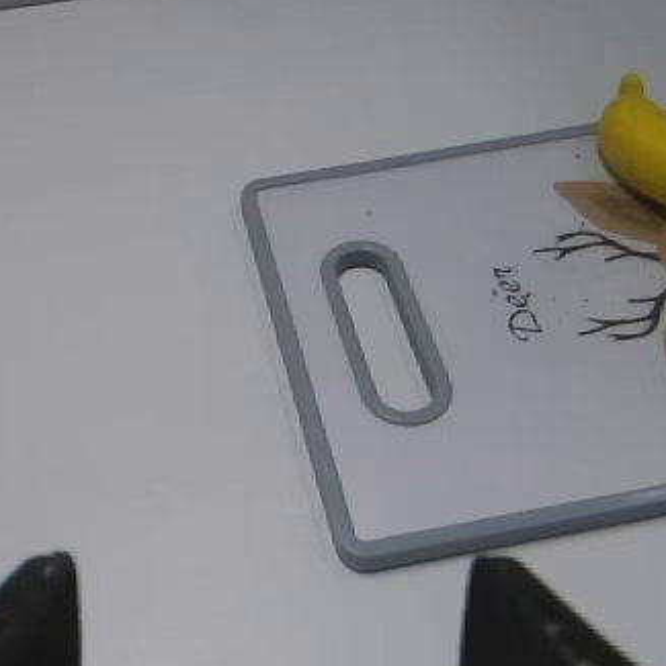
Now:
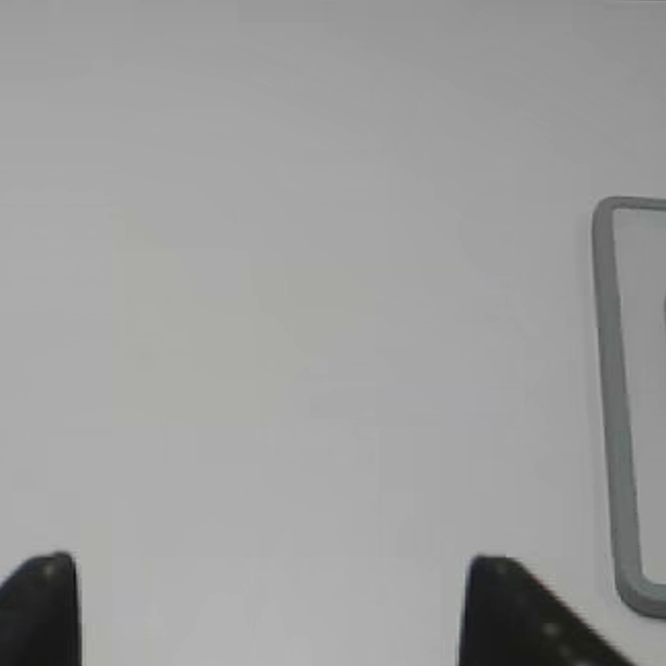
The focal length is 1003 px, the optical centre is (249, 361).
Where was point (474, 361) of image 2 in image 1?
[164, 372]
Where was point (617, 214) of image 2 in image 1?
[261, 196]
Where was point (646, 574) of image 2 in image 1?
[358, 535]
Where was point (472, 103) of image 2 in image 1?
[103, 112]
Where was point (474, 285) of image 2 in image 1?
[147, 296]
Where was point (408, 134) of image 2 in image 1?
[49, 156]
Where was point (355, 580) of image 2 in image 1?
[99, 628]
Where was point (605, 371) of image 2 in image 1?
[283, 351]
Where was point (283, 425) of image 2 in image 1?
out of view
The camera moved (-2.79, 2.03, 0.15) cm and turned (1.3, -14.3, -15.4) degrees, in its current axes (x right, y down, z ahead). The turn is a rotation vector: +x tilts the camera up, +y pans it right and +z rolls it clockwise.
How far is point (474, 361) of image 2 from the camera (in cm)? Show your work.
In image 1: (164, 372)
Lens distortion: small
Without the rotation = (164, 372) rotated by (-1.3, 14.3, 15.4) degrees = (410, 405)
Shift in x = 410 − 474 = -64 px
Pixels from centre = 410 − 249 = 161 px
Depth = (focal length × move right − pixels from centre × move ahead) ÷ shift = (1003 × (-2.79) − 161 × 0.15) ÷ (-64) = (-2798.37 − 24.15) ÷ (-64) = -2822.52 ÷ (-64) = 44.1 cm
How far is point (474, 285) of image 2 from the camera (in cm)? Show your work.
In image 1: (147, 296)
Lens distortion: small
Without the rotation = (147, 296) rotated by (-1.3, 14.3, 15.4) degrees = (414, 327)
Shift in x = 414 − 474 = -60 px
Pixels from centre = 414 − 249 = 165 px
Depth = (focal length × move right − pixels from centre × move ahead) ÷ shift = (1003 × (-2.79) − 165 × 0.15) ÷ (-60) = (-2798.37 − 24.75) ÷ (-60) = -2823.12 ÷ (-60) = 47.1 cm
